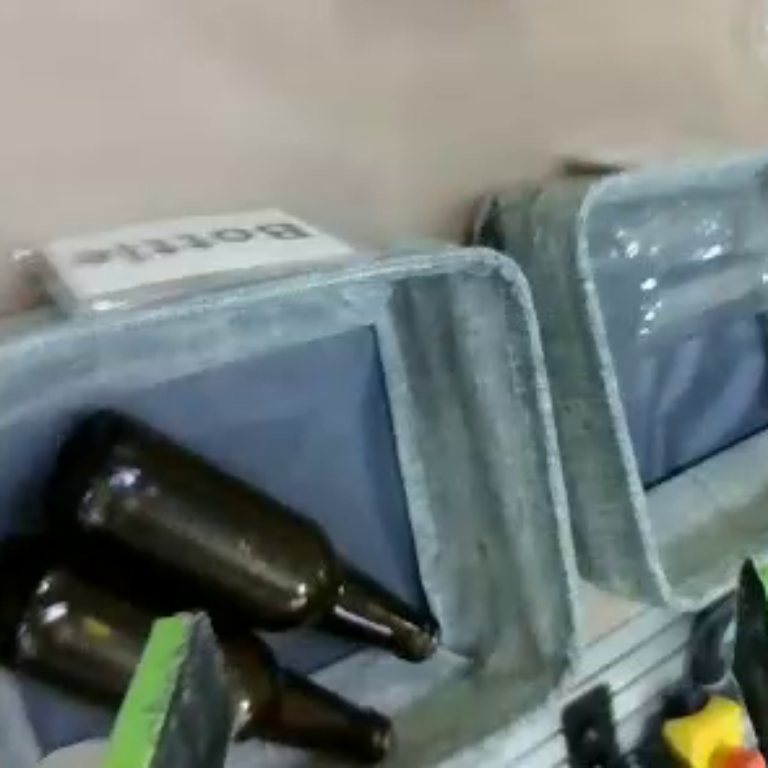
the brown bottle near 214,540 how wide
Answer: 51 mm.
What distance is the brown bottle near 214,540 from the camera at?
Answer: 357 mm.
